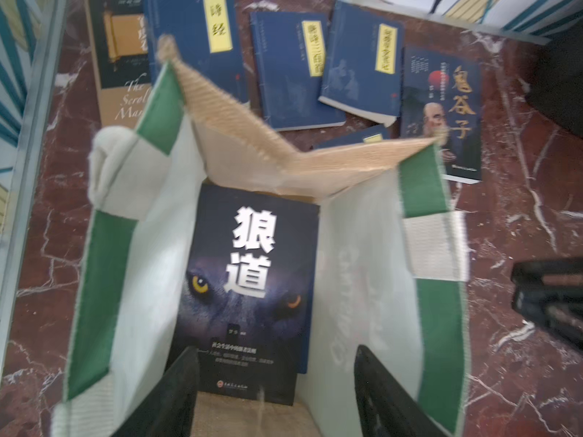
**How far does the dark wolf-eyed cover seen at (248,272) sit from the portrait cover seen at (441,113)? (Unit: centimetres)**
40.9 centimetres

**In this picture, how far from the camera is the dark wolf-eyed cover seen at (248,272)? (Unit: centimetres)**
28.5 centimetres

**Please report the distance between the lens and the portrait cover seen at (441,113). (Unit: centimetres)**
43.4 centimetres

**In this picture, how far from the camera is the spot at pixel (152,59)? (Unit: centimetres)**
32.8 centimetres

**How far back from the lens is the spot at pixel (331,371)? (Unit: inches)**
9.7 inches

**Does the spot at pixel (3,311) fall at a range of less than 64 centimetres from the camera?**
yes

